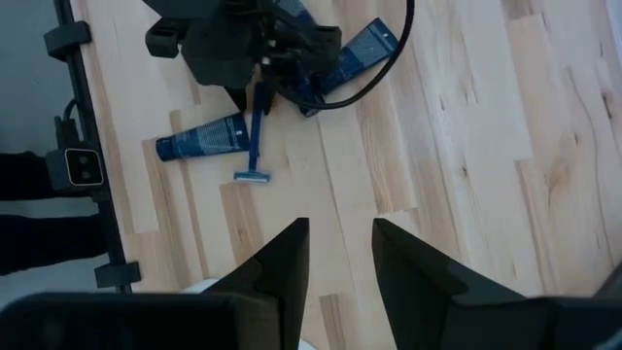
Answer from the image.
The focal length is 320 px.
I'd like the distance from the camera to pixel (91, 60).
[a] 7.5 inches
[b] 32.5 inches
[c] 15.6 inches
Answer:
c
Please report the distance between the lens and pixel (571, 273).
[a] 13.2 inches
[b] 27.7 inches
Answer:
a
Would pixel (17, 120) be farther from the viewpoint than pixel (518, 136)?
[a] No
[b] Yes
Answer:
b
